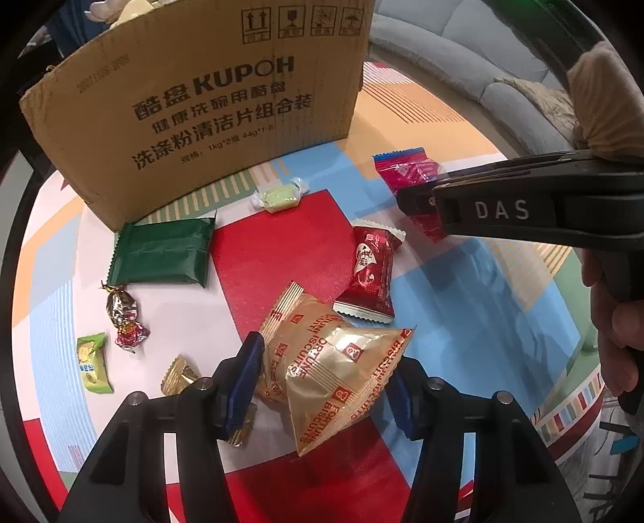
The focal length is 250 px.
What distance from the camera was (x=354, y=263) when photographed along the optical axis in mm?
149

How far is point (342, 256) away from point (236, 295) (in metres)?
0.073

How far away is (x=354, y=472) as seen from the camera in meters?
0.107

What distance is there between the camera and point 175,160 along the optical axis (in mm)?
140

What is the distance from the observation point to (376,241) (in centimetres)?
14.5

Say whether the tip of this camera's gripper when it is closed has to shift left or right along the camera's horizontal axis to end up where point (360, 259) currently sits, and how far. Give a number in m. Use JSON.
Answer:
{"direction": "right", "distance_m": 0.024}

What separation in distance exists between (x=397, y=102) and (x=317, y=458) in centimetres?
38.3

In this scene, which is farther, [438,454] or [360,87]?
[360,87]

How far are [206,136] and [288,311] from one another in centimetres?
13.0

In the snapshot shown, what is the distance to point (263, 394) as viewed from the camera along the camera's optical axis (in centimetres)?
10.1

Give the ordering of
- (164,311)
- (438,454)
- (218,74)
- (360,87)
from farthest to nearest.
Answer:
(360,87)
(164,311)
(218,74)
(438,454)

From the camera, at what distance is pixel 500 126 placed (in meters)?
0.559

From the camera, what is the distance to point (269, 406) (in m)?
0.121

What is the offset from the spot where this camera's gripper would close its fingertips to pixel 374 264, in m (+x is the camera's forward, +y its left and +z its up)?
(0.007, -0.032, 0.040)

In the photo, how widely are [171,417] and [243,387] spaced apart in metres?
0.030

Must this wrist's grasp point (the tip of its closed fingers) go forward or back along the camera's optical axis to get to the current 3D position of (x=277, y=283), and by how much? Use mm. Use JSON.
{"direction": "forward", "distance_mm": 21}

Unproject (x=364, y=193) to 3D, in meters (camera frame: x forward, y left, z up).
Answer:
(0.185, -0.036, 0.063)

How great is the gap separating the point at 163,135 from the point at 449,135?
300 mm

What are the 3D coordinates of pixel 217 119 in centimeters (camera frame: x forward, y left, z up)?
(13.1, 6.8, 10.2)

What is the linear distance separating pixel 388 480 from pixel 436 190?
155 mm

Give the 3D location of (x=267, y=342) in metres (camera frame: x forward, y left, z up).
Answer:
(0.115, 0.025, -0.033)

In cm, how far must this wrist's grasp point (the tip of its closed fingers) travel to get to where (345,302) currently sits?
2.5

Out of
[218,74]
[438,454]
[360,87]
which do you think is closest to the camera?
[438,454]

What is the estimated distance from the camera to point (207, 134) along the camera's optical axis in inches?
5.41

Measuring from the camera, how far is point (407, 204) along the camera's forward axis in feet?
0.461

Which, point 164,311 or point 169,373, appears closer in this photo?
point 169,373

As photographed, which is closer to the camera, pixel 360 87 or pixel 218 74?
pixel 218 74
